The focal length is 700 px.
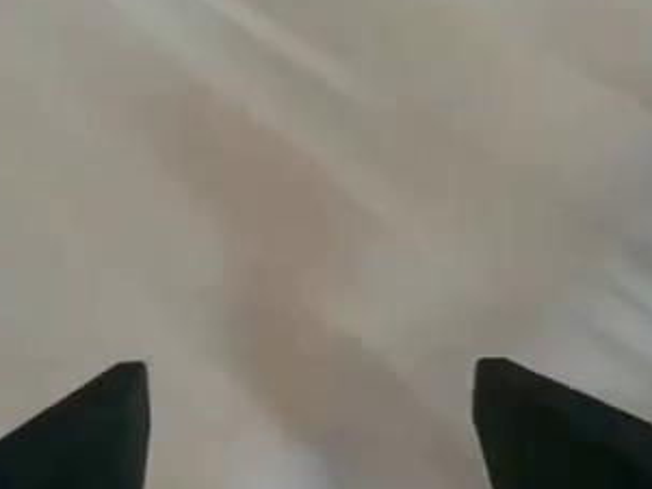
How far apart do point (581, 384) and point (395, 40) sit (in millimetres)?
159

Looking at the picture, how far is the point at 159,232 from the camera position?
1.069 feet

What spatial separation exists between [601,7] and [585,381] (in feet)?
0.454

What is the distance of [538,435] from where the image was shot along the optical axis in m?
0.088

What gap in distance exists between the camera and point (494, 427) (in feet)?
0.330

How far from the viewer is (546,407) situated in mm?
86

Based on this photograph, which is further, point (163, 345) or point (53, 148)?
point (53, 148)

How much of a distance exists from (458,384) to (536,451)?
163 mm

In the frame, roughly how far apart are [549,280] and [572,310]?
0.013 metres

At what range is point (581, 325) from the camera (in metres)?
0.238

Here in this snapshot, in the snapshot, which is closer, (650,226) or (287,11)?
(650,226)

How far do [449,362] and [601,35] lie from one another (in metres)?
0.132

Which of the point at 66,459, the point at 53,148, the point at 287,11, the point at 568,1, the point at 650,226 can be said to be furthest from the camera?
the point at 53,148

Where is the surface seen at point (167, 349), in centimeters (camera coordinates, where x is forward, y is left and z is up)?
(30.3, 7.1, -4.7)

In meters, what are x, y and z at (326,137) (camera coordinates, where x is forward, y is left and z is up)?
(0.303, 0.001, 0.046)

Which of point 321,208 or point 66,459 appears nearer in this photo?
point 66,459

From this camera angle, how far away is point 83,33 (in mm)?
387

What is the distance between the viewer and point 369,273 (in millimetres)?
275

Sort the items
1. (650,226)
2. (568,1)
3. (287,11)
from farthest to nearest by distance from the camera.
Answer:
(287,11) > (568,1) > (650,226)

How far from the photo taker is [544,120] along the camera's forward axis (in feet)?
0.870

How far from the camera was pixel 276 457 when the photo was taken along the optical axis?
0.267 meters

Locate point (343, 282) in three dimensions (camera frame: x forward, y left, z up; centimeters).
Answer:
(27.8, -0.6, -1.5)

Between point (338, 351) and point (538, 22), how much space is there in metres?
0.148
